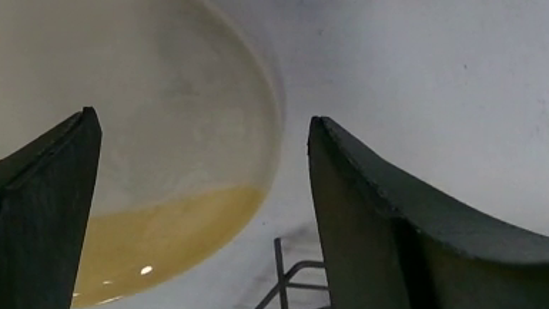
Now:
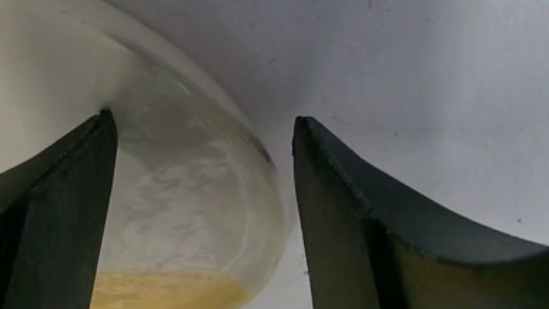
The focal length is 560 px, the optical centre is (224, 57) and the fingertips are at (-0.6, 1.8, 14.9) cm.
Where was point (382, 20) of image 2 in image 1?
out of view
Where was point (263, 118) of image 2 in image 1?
[245, 18]
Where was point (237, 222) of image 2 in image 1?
[241, 127]
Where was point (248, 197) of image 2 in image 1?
[246, 99]
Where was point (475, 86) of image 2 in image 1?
out of view
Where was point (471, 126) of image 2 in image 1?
out of view
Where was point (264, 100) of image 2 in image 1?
out of view
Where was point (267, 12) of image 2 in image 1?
out of view
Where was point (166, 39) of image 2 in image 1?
out of view
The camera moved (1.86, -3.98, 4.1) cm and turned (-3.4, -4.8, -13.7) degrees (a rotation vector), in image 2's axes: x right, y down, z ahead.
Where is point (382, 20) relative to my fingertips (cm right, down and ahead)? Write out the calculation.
In image 1: out of view, so can't triangulate
Depth by eye ≈ 13.3 cm
Right of the camera = (x − centre x) × depth ÷ focal length = (382 − 224) × 13.3 ÷ 560 = 3.8 cm
Down from the camera = (y − centre y) × depth ÷ focal length = (20 − 57) × 13.3 ÷ 560 = -0.9 cm
Offset = (right, down, depth) − fingertips = (3.8, -0.9, 13.3) − (-0.6, 1.8, 14.9) = (4.4, -2.7, -1.6) cm
Would the fingertips close on that exact spot? no
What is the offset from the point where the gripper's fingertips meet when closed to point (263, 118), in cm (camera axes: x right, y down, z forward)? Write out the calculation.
In image 1: (245, 18)
Lens distortion: small
With the camera's turn undone = (245, 18) rotated by (3.4, 4.8, 13.7) degrees = (305, -4)
Parallax in y = -4 − 118 = -122 px
Pixels from centre = -4 − 57 = -61 px
Depth = (focal length × move down − pixels from centre × move ahead) ÷ parallax = (560 × (-3.98) − (-61) × 4.1) ÷ (-122) = (-2228.8 − (-250.1)) ÷ (-122) = -1978.7 ÷ (-122) = 16.2 cm
Right of the camera = (x − centre x) × depth ÷ focal length = (263 − 224) × 16.2 ÷ 560 = 1.1 cm
Down from the camera = (y − centre y) × depth ÷ focal length = (118 − 57) × 16.2 ÷ 560 = 1.8 cm
Offset = (right, down, depth) − fingertips = (1.1, 1.8, 16.2) − (-0.6, 1.8, 14.9) = (1.7, 0.0, 1.3) cm
Would the fingertips close on that exact spot? maybe
